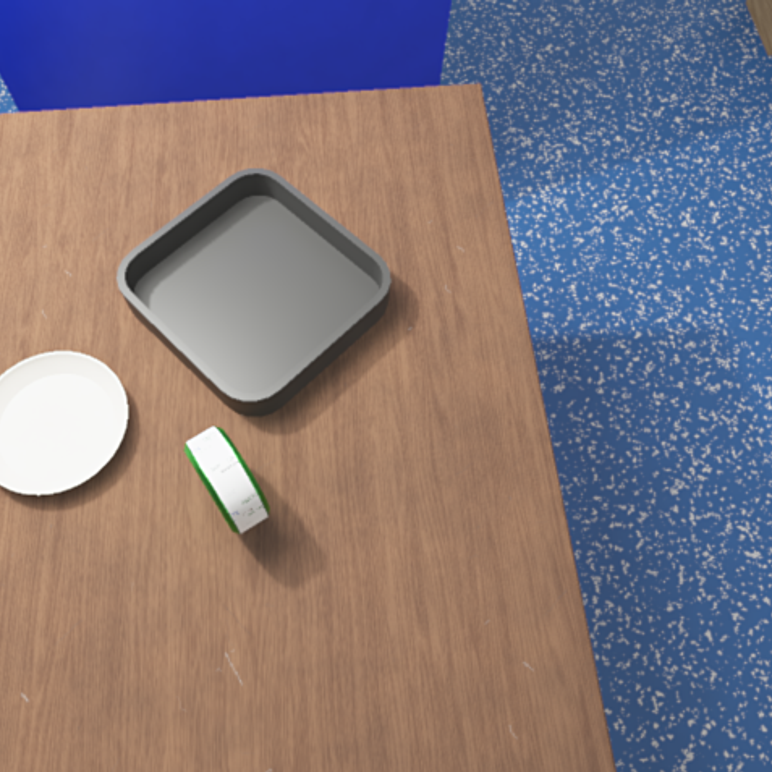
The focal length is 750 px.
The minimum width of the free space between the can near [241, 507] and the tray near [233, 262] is 3.5 centimetres.
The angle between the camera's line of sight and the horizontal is 65 degrees.
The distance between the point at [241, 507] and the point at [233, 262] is 27.7 centimetres.
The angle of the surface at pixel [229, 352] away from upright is 90 degrees.
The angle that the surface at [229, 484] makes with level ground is 25 degrees.
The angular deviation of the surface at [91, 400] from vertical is 90 degrees.
